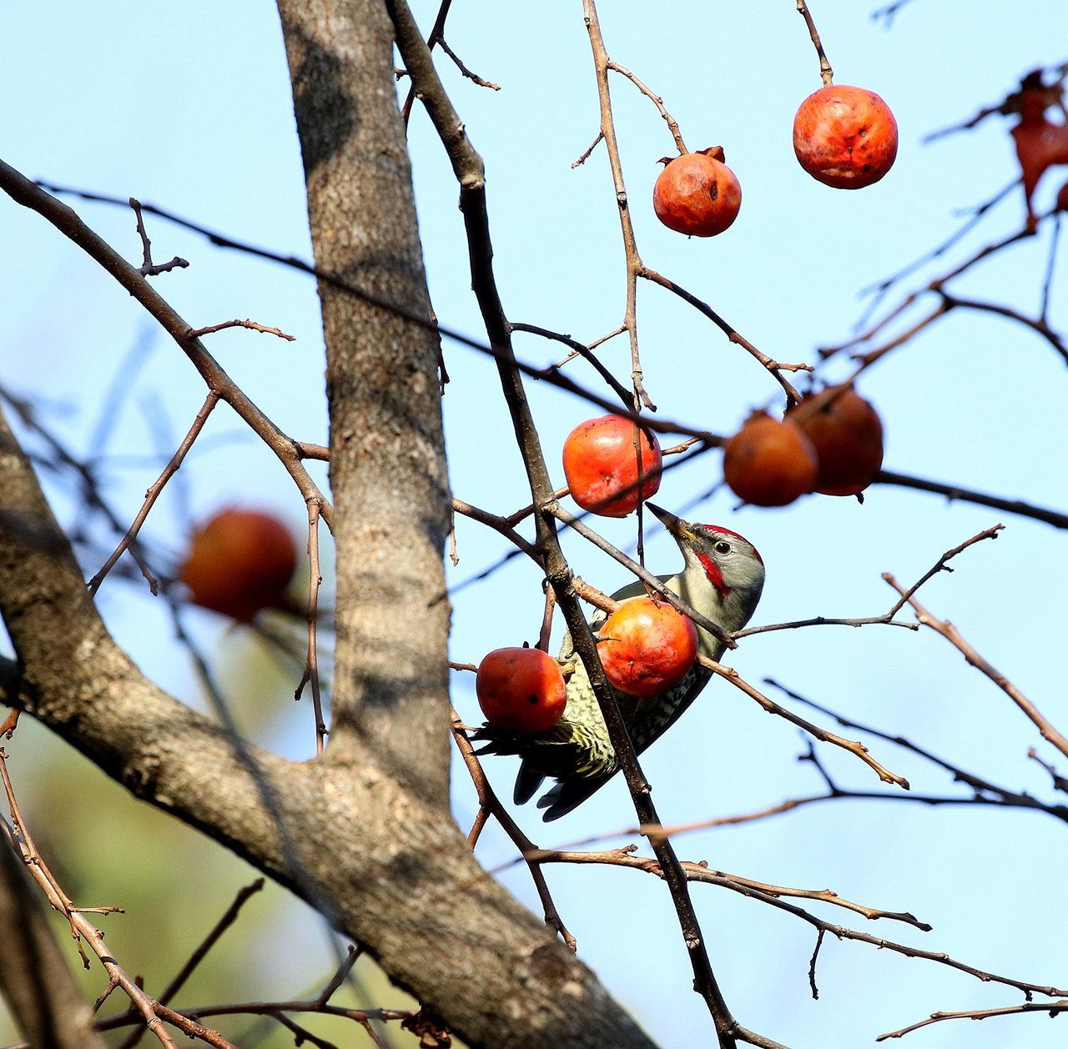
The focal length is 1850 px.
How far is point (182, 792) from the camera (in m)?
0.708
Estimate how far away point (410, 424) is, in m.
0.778
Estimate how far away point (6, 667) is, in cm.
71.4
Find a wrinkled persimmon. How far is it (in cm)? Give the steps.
Position in the image: (647, 647)
Endpoints: (607, 679), (682, 614)
Size in pixels = √((682 - 607)² + (679 - 614)²) = 99 px
Real size ≈ 5.2 cm
Distance = focal length · real size / size in pixels = 1850 · 5.2 / 99 = 97.2 cm
